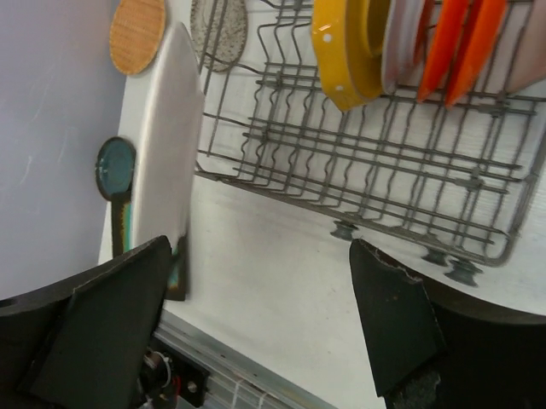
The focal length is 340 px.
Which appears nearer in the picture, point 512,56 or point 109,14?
point 512,56

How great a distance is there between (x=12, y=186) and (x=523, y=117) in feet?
2.683

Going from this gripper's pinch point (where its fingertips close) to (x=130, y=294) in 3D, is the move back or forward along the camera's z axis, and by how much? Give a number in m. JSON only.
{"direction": "back", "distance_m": 0.040}

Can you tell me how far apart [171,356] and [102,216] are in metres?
0.385

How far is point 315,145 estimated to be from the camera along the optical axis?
0.472 m

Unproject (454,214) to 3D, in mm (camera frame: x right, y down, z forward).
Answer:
(209, 6, 383)

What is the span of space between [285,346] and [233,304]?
111 mm

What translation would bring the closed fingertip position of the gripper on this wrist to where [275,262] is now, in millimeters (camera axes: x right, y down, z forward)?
(9, 64, 364)

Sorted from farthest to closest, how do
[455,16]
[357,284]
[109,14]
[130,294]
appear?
1. [109,14]
2. [455,16]
3. [357,284]
4. [130,294]

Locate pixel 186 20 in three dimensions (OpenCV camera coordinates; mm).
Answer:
(-162, -353, 618)

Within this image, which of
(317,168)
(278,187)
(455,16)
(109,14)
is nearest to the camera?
(455,16)

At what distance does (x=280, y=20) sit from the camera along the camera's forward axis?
0.509 m

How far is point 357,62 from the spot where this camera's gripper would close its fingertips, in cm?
24.8

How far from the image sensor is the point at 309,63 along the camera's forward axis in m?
0.480

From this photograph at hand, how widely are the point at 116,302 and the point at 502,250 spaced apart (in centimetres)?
40.2

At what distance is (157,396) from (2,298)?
1.220ft

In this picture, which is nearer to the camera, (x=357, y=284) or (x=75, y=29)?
(x=357, y=284)

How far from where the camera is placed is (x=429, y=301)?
0.262ft

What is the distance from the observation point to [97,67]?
71.4 cm

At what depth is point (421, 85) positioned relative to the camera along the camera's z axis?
12.26 inches

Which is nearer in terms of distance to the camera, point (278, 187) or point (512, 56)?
point (512, 56)

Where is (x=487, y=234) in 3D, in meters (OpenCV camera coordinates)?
(0.236, 0.028, 0.364)

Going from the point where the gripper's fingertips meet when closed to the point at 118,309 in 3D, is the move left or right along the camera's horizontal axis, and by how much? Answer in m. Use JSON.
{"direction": "left", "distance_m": 0.041}

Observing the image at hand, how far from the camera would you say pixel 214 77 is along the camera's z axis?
1.904 ft

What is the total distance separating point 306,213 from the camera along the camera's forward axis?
1.593 ft

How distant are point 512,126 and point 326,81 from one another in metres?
0.211

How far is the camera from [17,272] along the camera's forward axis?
0.672 m
